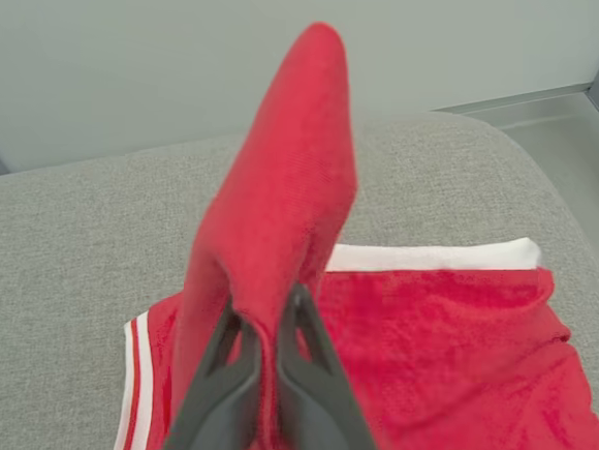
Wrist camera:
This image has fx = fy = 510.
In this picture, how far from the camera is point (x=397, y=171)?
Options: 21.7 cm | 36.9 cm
36.9 cm
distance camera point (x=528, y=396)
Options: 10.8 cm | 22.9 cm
22.9 cm
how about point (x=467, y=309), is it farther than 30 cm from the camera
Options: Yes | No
No
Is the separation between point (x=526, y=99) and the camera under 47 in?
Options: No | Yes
Yes
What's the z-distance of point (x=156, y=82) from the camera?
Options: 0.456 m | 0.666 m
0.666 m
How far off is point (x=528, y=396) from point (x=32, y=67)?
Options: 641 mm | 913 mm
641 mm
